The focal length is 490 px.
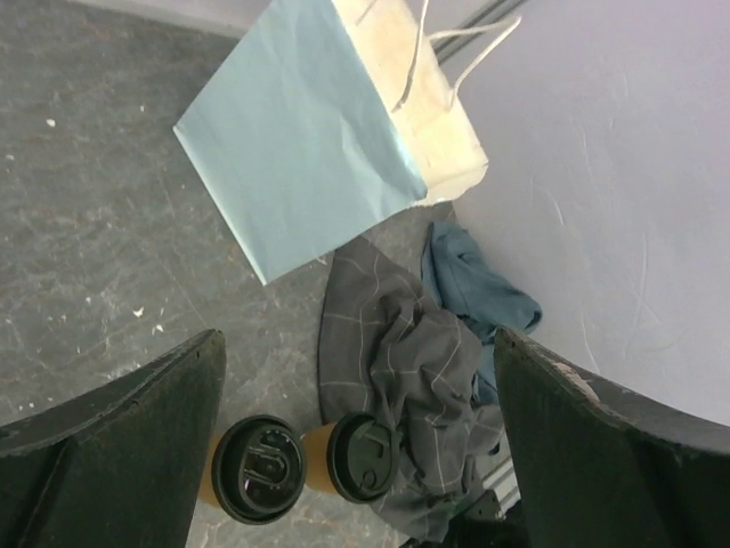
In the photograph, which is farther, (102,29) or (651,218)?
(651,218)

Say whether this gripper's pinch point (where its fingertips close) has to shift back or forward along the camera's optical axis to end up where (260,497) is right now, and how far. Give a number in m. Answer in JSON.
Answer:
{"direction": "forward", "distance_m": 0.254}

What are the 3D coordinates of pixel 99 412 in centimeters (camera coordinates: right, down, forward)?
(-4.5, 2.4, 8.3)

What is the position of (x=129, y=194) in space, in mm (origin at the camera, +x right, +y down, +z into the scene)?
(-244, -82, 508)

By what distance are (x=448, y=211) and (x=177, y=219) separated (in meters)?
0.518

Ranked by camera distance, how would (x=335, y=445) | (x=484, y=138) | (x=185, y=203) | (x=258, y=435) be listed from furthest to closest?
(x=484, y=138) > (x=185, y=203) > (x=335, y=445) > (x=258, y=435)

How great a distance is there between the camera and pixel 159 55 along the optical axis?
0.583 m

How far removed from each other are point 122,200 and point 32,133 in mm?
97

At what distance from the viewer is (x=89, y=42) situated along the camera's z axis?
528mm

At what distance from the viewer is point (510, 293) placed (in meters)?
0.782

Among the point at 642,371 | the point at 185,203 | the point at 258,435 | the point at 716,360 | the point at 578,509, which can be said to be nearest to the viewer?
the point at 578,509

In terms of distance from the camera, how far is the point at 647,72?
0.719 meters

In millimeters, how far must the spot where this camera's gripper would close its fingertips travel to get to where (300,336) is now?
463

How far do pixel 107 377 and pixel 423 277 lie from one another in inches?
19.04

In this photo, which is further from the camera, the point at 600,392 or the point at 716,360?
the point at 716,360

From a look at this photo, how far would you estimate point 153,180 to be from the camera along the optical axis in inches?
20.91

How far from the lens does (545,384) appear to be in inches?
4.07

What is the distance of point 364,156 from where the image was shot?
1.408 feet

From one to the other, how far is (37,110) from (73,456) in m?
0.520

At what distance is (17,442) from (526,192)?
0.880 metres

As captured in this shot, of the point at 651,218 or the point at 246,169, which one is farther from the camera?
the point at 651,218

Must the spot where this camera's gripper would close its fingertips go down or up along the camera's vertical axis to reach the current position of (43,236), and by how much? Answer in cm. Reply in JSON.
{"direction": "up", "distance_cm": 5.3}

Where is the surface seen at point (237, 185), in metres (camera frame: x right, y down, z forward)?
(-0.140, -0.097, 0.543)

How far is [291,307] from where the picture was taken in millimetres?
606

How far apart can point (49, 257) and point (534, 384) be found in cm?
46.4

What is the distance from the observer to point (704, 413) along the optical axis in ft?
2.393

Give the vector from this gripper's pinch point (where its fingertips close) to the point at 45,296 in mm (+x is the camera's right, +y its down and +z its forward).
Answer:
(-280, 1, 281)
